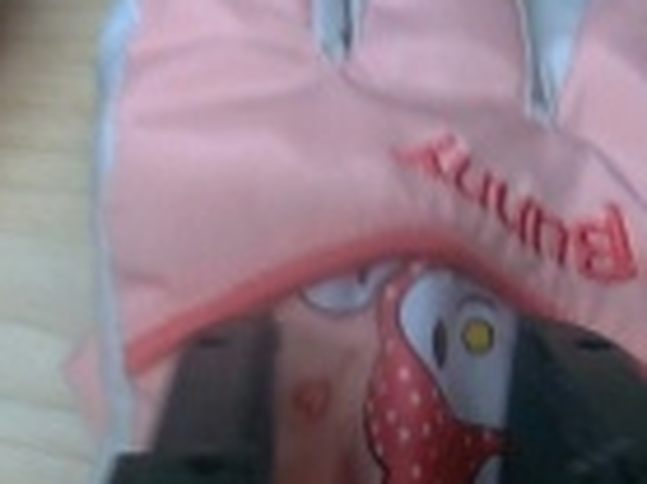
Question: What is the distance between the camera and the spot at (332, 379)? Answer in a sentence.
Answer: Seen from the camera, the spot at (332, 379) lies at a depth of 10.6 centimeters.

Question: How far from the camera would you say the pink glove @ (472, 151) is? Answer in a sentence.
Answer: From where the picture was taken, the pink glove @ (472, 151) is about 13.1 centimeters away.

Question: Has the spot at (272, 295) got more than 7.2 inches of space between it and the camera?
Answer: No

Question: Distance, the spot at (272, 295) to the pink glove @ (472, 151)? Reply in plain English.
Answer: Straight-line distance, the spot at (272, 295) to the pink glove @ (472, 151): 3.8 centimeters.

